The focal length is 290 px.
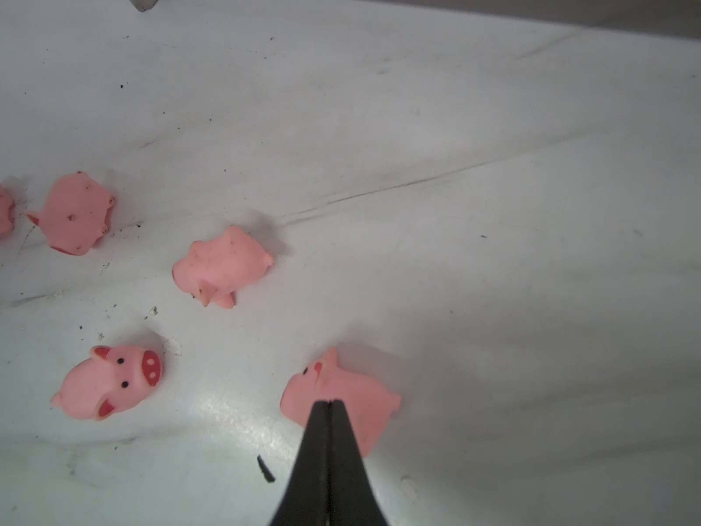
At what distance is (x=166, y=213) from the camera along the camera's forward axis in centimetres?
17.6

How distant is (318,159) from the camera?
0.168 meters

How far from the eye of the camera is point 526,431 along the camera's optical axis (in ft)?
0.446

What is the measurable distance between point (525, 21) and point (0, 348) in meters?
0.372

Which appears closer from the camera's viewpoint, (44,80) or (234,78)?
(234,78)

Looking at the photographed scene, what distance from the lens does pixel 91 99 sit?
0.656ft

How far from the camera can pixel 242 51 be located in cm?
18.7

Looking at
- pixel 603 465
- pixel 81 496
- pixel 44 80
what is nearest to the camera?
pixel 603 465

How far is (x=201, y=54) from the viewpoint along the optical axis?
0.191m

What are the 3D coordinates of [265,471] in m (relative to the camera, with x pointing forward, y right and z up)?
(0.146, -0.043, -0.095)

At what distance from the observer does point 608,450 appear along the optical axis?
0.132m

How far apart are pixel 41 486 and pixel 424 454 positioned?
215mm

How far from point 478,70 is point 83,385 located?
257 mm

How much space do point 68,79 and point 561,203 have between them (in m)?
0.344

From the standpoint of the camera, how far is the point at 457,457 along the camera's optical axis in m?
0.138

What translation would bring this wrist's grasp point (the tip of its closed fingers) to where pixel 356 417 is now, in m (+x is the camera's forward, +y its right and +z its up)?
(0.030, 0.011, -0.014)

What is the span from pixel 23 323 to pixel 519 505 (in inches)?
11.57

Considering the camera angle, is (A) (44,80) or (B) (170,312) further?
(A) (44,80)

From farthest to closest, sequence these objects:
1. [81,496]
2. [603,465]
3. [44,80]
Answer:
[44,80] > [81,496] > [603,465]

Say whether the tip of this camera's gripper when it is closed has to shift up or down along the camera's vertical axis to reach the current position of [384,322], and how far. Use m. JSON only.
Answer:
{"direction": "up", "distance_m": 0.019}

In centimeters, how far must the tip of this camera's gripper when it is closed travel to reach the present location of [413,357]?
6.3

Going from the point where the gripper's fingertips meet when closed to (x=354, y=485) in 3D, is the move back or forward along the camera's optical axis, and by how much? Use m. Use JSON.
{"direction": "back", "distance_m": 0.032}

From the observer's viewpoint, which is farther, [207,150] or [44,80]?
[44,80]

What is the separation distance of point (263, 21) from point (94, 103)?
0.140 m

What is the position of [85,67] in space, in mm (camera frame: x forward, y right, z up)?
(206, -208, 144)

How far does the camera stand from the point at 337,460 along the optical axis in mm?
70

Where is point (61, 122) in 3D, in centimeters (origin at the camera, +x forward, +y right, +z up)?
(20.1, -22.1, 10.0)
